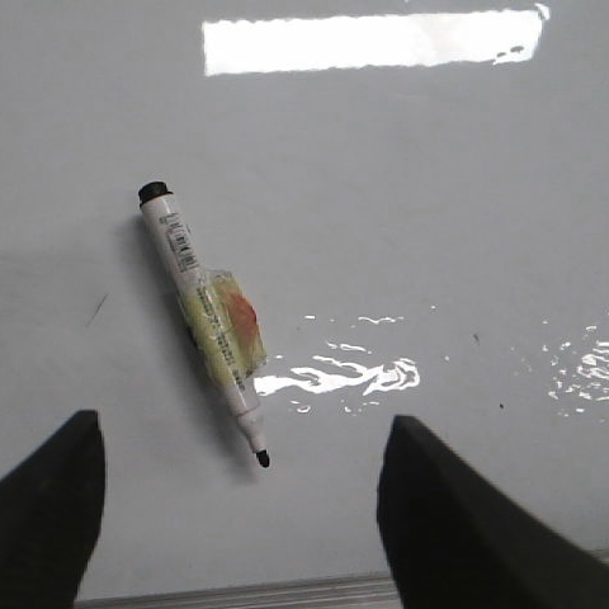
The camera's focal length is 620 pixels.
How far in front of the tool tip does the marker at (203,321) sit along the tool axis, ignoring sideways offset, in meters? 0.143
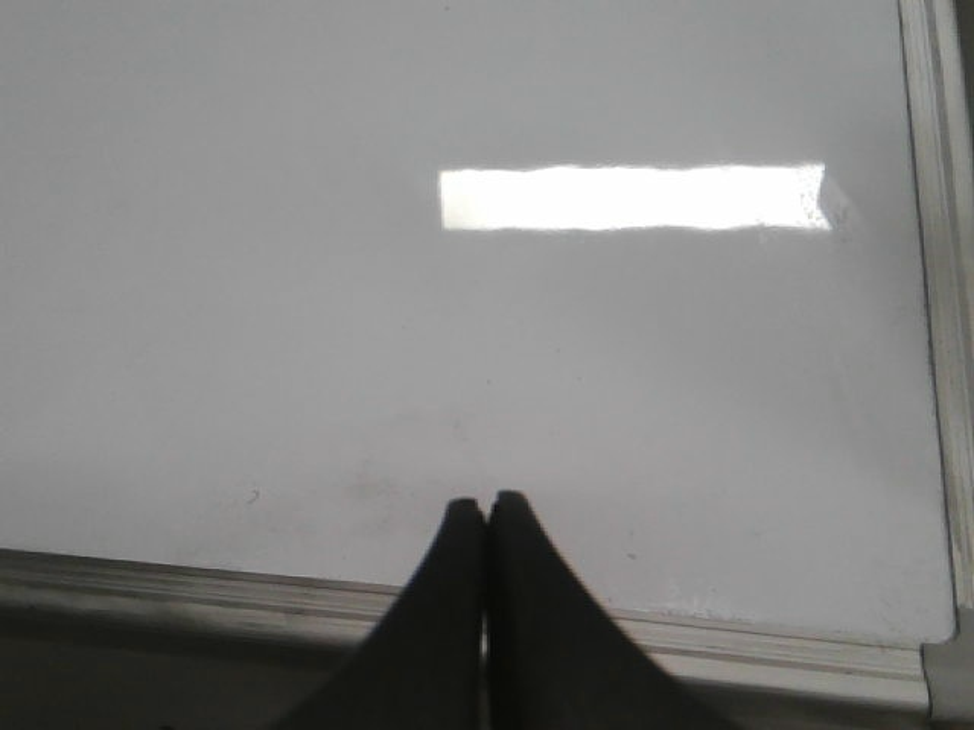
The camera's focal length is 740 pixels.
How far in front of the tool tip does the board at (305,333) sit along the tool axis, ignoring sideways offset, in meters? 0.158
